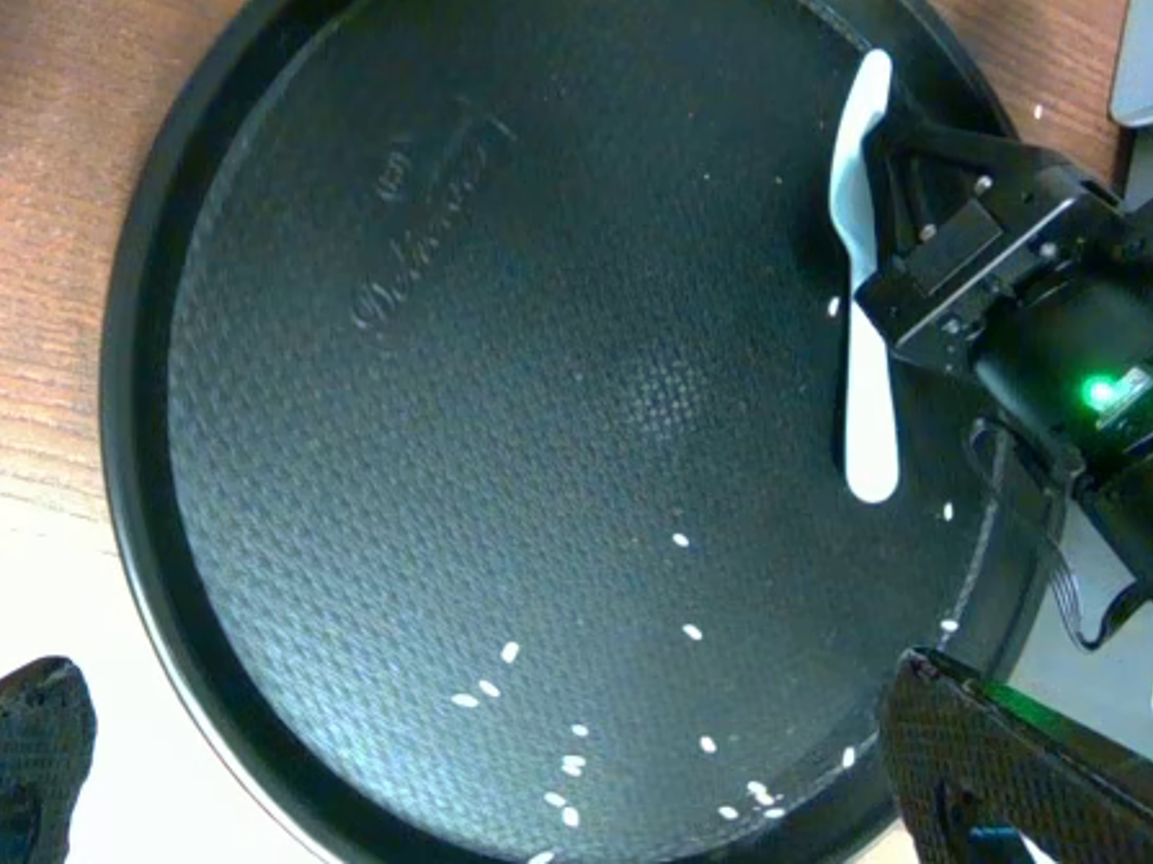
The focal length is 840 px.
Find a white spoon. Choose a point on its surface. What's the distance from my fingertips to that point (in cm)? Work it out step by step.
Where the fingertips would meet: at (480, 698), depth ≈ 9.5 cm
White spoon: at (870, 403), depth ≈ 32.1 cm
Ahead = object depth - fingertip depth = 32.1 - 9.5 = 22.6 cm
Right of the fingertips ≈ 14.8 cm
Down from the fingertips ≈ -3.3 cm
Total distance = sqrt(ahead^2 + right^2 + down^2) = sqrt(22.6^2 + 14.8^2 + (-3.3)^2) = 27.2 cm
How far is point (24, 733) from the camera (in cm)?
8.2
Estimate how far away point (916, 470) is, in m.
0.33
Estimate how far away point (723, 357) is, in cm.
30.3
